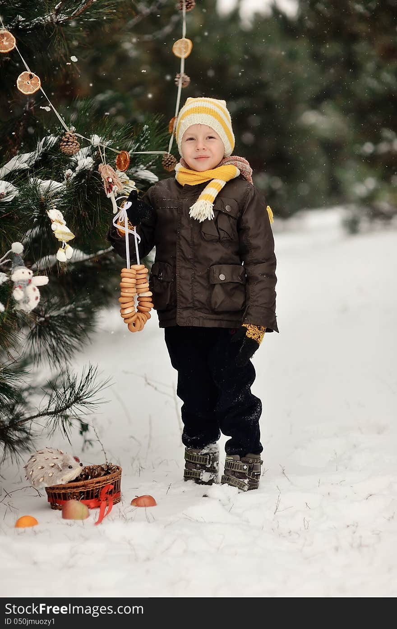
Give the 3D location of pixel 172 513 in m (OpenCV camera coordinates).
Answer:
(-0.11, 0.84, 2.72)

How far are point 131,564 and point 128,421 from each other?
8.71ft

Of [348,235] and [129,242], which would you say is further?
[348,235]

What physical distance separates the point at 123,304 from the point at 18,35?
1412 mm

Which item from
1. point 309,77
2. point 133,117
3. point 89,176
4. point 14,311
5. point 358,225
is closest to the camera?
point 14,311

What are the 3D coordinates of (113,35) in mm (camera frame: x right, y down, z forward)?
(-584, -1915, 4398)

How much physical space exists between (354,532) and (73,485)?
1.18m

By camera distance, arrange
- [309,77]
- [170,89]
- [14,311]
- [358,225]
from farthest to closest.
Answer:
[358,225] > [309,77] > [170,89] > [14,311]

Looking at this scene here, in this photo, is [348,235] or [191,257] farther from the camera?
[348,235]

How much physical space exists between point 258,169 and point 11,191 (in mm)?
5266

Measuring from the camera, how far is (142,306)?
2855mm

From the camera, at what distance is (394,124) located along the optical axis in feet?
17.5

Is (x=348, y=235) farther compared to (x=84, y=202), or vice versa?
(x=348, y=235)

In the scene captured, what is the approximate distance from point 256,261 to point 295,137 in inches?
217

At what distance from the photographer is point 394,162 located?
5688mm

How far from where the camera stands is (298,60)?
24.7ft

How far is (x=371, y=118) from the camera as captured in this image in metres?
5.62

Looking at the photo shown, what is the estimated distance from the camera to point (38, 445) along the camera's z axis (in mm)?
4227

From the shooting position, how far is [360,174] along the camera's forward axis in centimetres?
993

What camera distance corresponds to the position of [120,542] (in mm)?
2377

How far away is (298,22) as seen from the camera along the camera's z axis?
522 cm

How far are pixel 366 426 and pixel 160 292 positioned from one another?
6.35 feet
